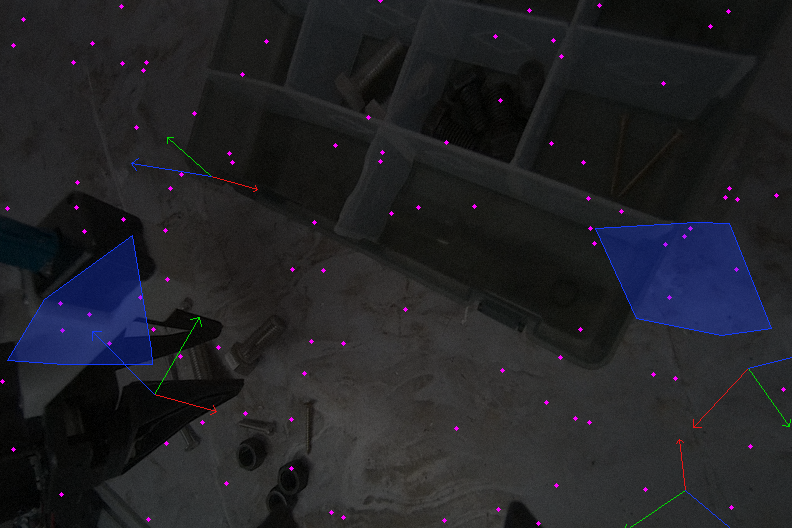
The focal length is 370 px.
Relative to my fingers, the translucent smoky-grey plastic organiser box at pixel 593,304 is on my right.
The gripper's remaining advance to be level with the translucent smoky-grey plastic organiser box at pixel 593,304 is 0.131 meters.
